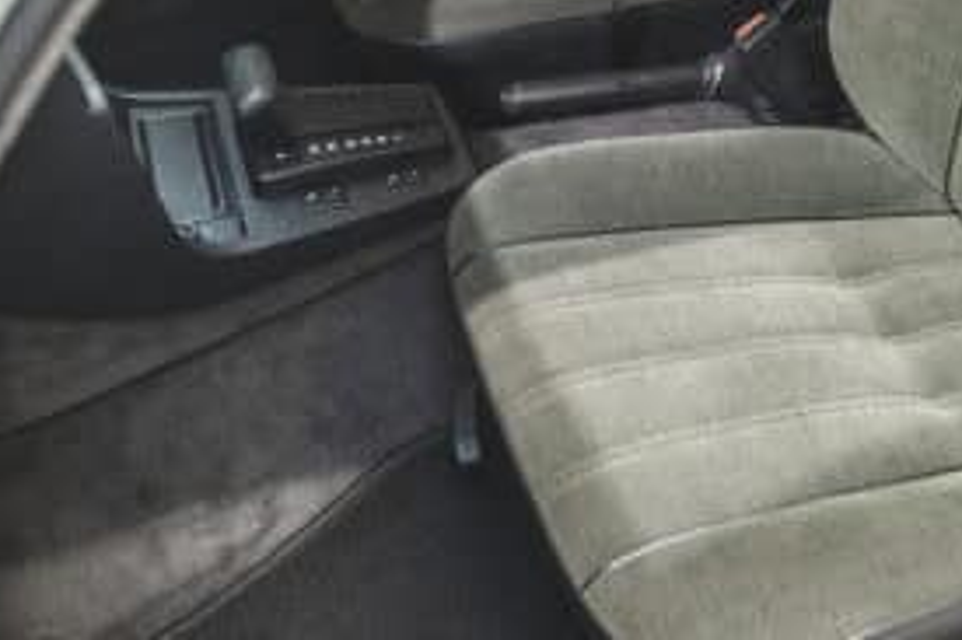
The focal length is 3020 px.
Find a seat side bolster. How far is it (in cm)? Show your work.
Location: (683, 187)
Edges: (456, 211), (921, 176)
Size in pixels = sqrt((921 - 456)^2 + (211 - 176)^2) = 466 px
Physical size ≈ 40.1 cm
Distance from the camera = focal length * physical size / size in pixels = 3020 * 40.1 / 466 = 259.9 cm
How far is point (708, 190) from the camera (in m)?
2.60
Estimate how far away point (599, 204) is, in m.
2.56
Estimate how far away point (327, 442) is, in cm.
285.4
